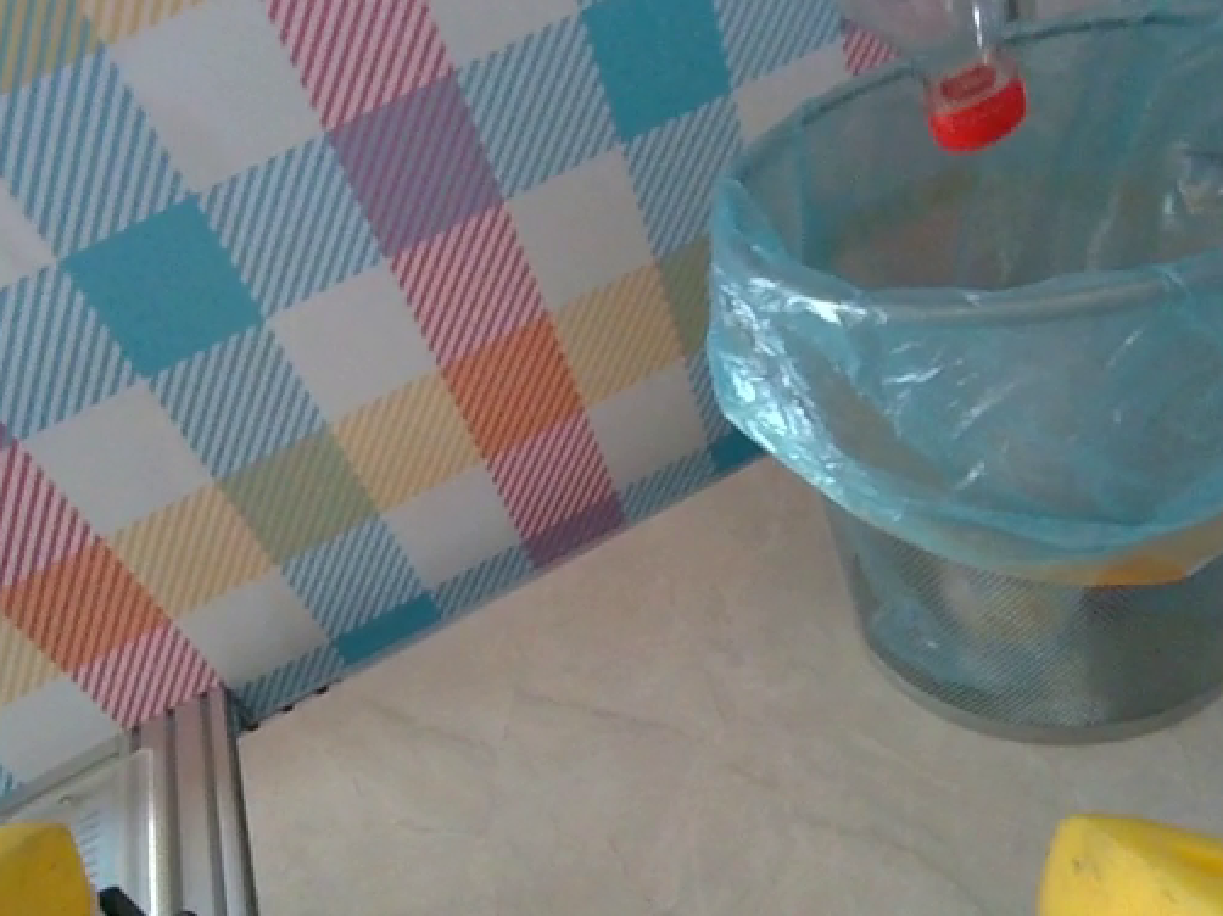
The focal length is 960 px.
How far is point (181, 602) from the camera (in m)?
0.705
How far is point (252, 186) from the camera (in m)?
0.573
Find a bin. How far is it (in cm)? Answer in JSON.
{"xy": [1041, 359], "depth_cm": 32.0}
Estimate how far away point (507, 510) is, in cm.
76.4
